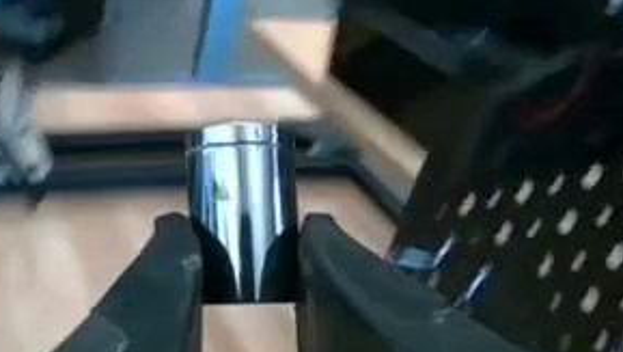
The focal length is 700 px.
Does the surface at (253, 188) appear deeper in the image than the surface at (253, 3)?
no

How far is the surface at (231, 111) located from the surface at (59, 301)?
approx. 32.4 centimeters

Nearer to camera: the surface at (410, 115), or the surface at (231, 111)?
the surface at (410, 115)

How far is the surface at (14, 20) from where the picture was taken?
approx. 226.1 centimeters

Which is the more distant of the surface at (59, 301) and the surface at (248, 182)?
the surface at (59, 301)

Let me check the distance from the surface at (14, 20) to the surface at (410, 115).
approx. 229.8 centimeters

